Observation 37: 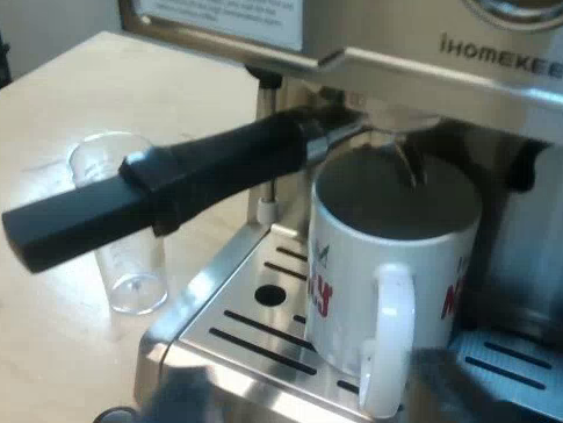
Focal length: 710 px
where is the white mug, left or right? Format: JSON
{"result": "right"}

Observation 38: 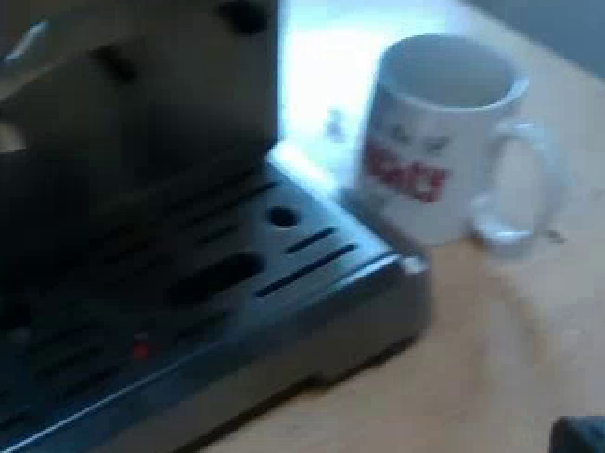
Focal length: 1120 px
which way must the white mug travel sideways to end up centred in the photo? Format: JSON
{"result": "left"}

